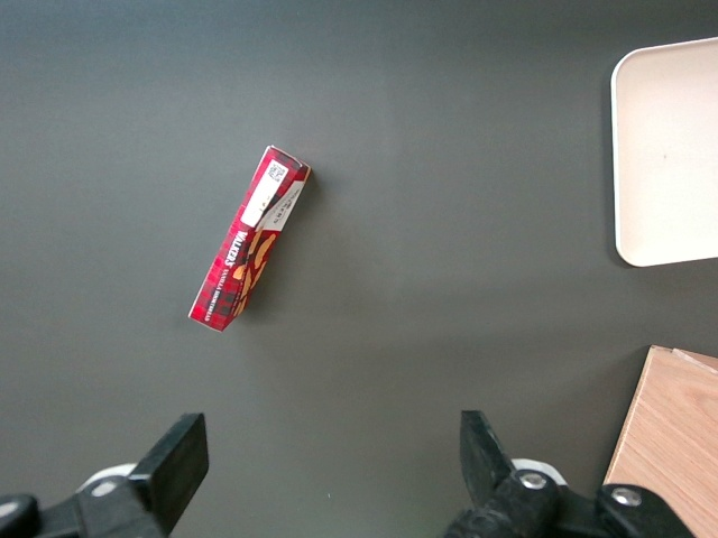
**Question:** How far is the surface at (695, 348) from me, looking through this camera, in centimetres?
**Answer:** 58.9 centimetres

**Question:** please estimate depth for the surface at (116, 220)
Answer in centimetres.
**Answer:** 55.8 centimetres

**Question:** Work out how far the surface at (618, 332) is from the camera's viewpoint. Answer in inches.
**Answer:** 23.0 inches

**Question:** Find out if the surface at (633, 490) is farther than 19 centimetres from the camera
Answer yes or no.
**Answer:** No

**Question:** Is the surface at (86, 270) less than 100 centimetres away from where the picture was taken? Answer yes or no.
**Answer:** Yes

